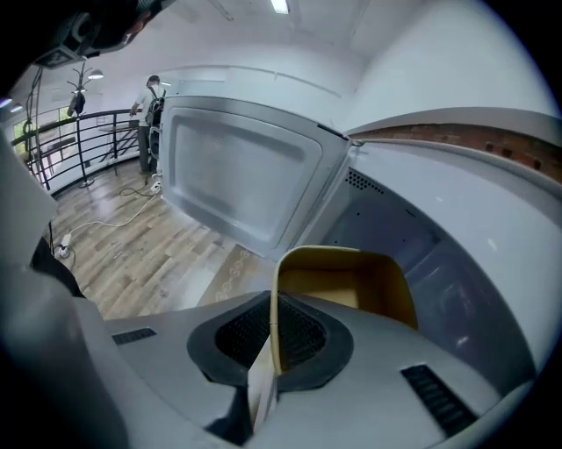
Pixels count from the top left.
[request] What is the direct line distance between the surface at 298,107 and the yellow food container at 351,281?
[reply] around 279.2 centimeters
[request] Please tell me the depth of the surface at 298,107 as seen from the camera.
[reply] around 189.6 centimeters
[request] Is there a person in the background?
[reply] Yes, near the railing
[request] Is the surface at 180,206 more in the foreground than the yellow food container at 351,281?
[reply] no
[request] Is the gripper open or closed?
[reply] The gripper appears closed on the edge of the yellow container.
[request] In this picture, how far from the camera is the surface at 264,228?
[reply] around 23.3 centimeters
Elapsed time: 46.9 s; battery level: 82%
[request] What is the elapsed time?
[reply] 46.9 s
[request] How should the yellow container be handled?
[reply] Grip the rim, keep it level
